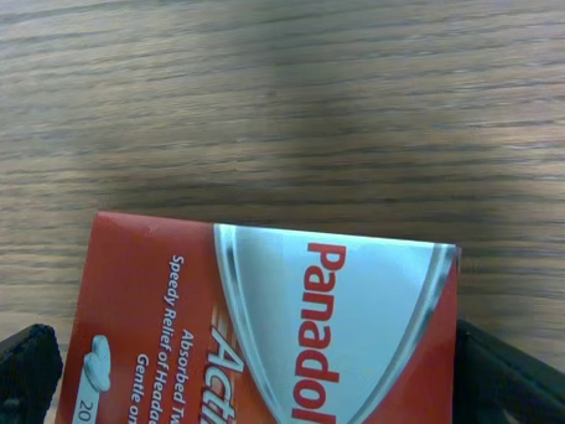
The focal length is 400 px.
Move the end effector until it points at the red Panadol box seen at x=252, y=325 — how far in each direction, sideways and vertical? No need to be exact.
Answer:
4 millimeters to the right / 11 millimeters up
